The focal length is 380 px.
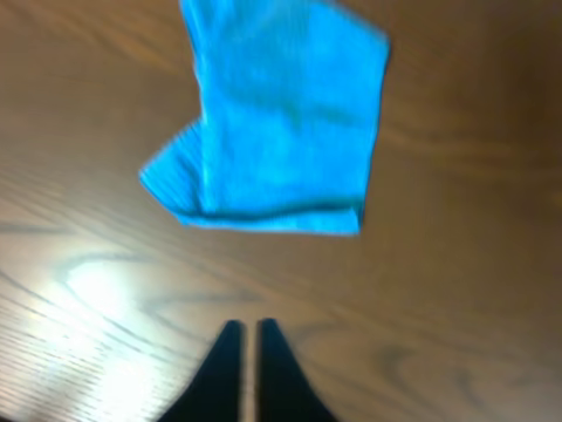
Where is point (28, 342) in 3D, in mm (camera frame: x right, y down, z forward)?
(-249, 131, 354)

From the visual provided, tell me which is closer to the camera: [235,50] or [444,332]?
[235,50]

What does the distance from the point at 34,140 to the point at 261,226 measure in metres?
0.24

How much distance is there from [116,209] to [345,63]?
25.8cm

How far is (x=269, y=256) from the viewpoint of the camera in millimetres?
368

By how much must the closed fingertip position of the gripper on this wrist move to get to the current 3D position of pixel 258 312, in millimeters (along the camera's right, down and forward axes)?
(-15, 64, 274)

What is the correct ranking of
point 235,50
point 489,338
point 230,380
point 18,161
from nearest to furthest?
point 230,380 < point 235,50 < point 18,161 < point 489,338

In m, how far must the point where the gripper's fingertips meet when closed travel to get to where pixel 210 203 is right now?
0.26

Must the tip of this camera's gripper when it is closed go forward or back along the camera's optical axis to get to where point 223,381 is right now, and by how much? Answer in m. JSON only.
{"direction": "back", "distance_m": 0.027}

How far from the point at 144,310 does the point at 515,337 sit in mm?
363

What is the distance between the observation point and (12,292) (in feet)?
1.15

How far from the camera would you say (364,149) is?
369 mm

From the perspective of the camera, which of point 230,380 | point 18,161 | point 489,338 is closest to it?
point 230,380

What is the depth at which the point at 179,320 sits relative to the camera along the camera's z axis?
0.36 m

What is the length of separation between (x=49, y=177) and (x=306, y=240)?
257 millimetres

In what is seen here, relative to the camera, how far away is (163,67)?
0.36 metres

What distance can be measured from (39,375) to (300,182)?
1.050 ft

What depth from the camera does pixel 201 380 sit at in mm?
67

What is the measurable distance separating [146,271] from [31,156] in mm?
159

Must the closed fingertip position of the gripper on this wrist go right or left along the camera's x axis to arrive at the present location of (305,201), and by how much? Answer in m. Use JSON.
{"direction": "right", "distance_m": 0.030}

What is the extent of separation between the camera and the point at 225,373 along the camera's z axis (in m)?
0.07

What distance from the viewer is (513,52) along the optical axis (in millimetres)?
379

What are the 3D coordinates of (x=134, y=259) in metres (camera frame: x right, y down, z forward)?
(-0.143, 0.047, 0.359)

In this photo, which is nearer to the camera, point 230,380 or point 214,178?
point 230,380

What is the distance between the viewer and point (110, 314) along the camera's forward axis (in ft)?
1.18

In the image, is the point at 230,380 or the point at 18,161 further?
the point at 18,161

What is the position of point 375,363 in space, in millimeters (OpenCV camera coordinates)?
(91, 149, 378)
